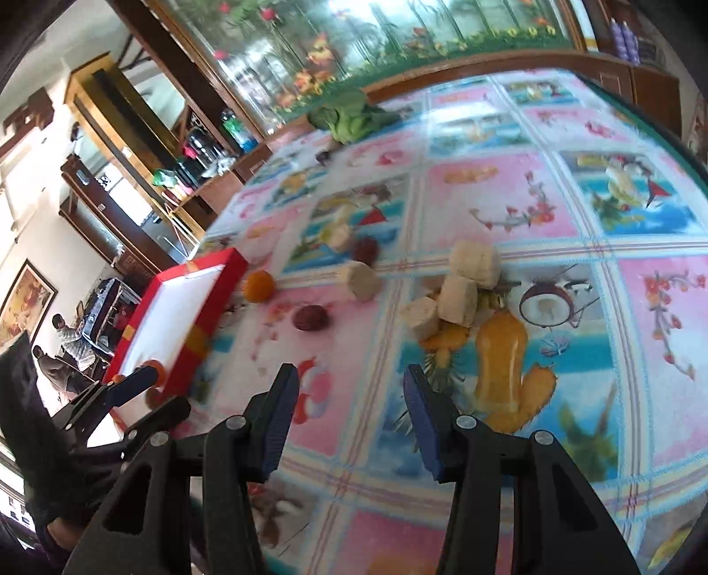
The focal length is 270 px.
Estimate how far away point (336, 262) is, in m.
0.23
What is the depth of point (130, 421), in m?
0.23
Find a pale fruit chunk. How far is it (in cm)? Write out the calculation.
Pixel: (419, 314)
Edge pixels: (413, 301), (434, 334)
Apparent size = √((434 − 413)² + (334 − 301)²) = 39 px
Physical size ≈ 2.2 cm
Distance = focal length × physical size / apparent size = 270 × 2.2 / 39 = 15.2 cm
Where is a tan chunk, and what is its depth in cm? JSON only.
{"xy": [455, 300], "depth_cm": 13.0}
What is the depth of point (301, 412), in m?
0.15
